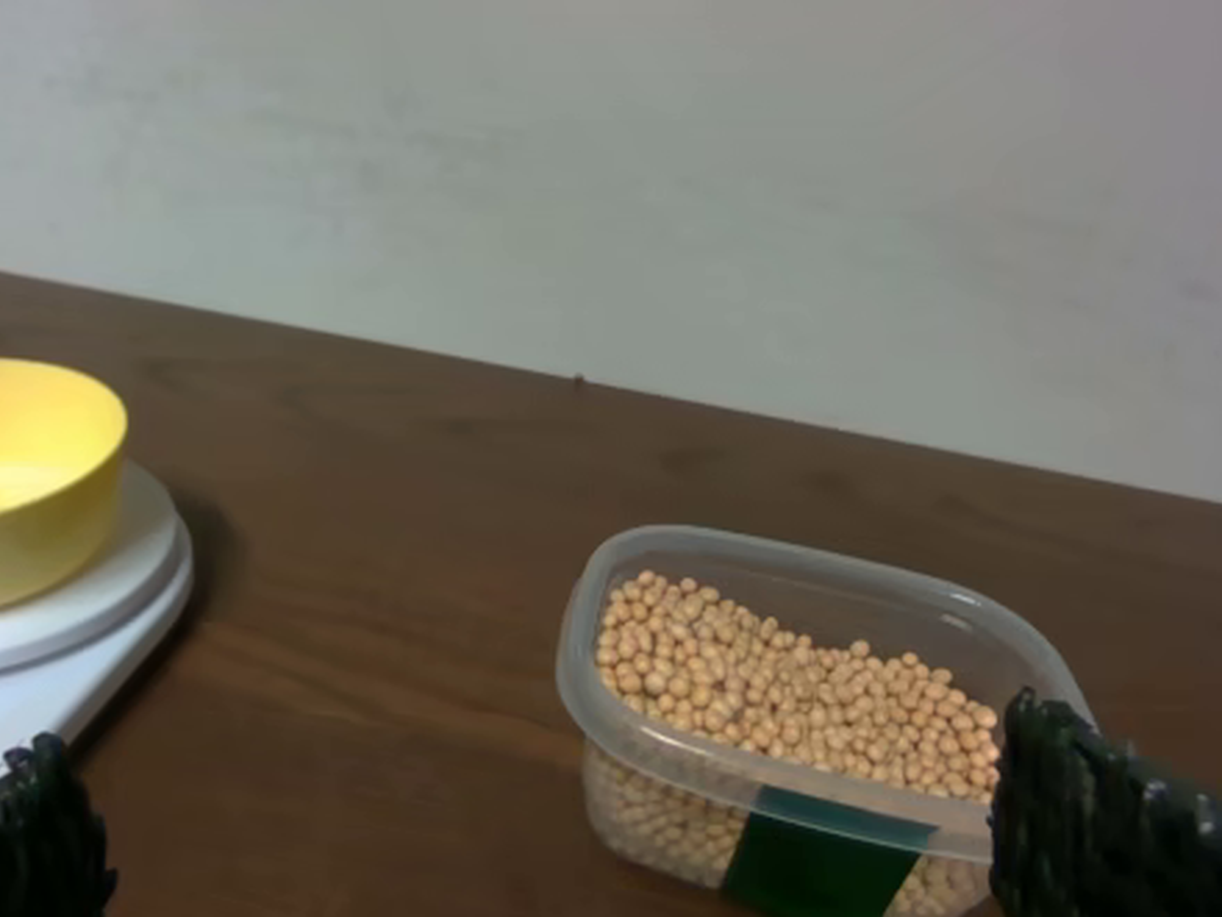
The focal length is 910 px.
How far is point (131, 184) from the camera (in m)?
0.610
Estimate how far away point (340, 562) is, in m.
0.412
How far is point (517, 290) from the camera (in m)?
0.592
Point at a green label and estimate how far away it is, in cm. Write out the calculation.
Location: (815, 876)
Edges: (744, 828), (896, 890)
Size in the image = sqrt((896 - 744)**2 + (890 - 828)**2) = 164 px
Actual size ~ 4.6 cm
Depth = focal length * actual size / size in the image = 910 * 4.6 / 164 = 25.5 cm
